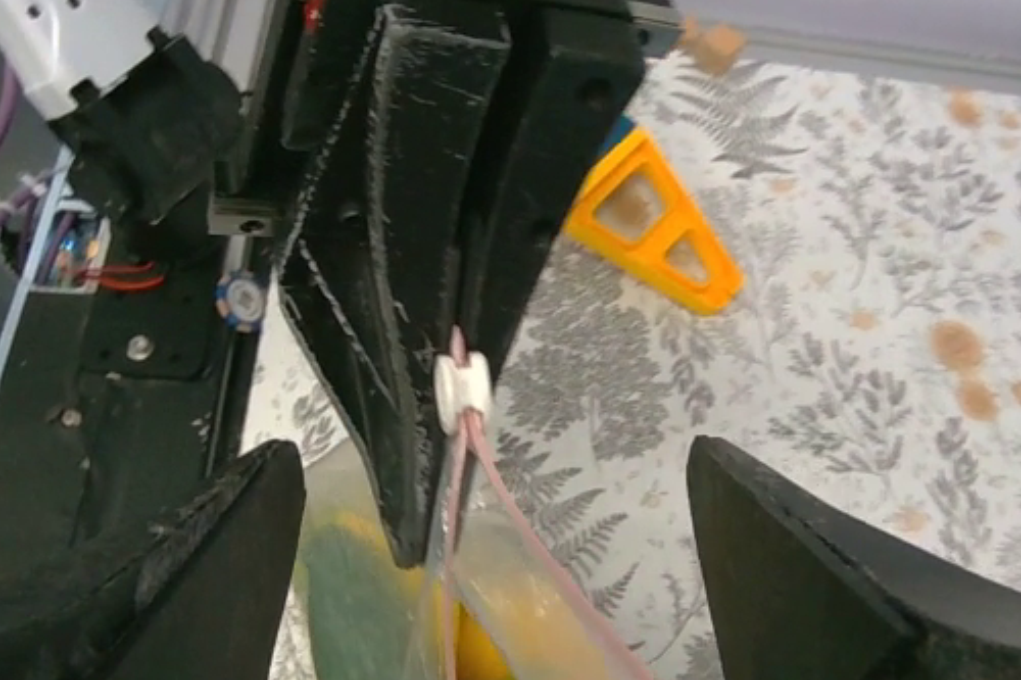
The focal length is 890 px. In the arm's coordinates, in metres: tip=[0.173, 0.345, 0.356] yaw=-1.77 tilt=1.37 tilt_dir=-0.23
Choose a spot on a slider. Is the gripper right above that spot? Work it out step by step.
Slider: pixel (460, 391)
Where the gripper would land: (470, 532)
Error right in the image ~ -0.004 m
Error up in the image ~ 0.022 m
Image right, in the arm's axes = (cos(yaw), sin(yaw)) = (cos(-1.77), sin(-1.77)) = (-0.198, -0.980)
Image up, in the arm's axes = (-sin(yaw), cos(yaw)) = (0.980, -0.198)
Move = error right * image right + error up * image up = -0.004 * (-0.198, -0.980) + 0.022 * (0.980, -0.198) = (0.022, 0.000) m
New position = tip + move = (0.173, 0.345) + (0.022, 0.000) = (0.195, 0.345) m
Length of the move = sqrt(0.022**2 + 0.000**2) = 0.022 m
Lined up (within 0.02 m)? 0.022 >= 0.02, so no
